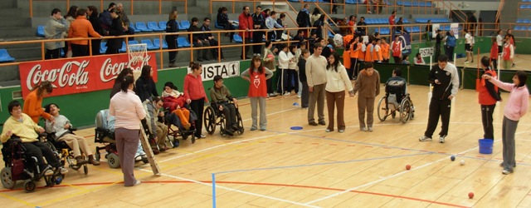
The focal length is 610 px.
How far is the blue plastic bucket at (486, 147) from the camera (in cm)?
1083.6
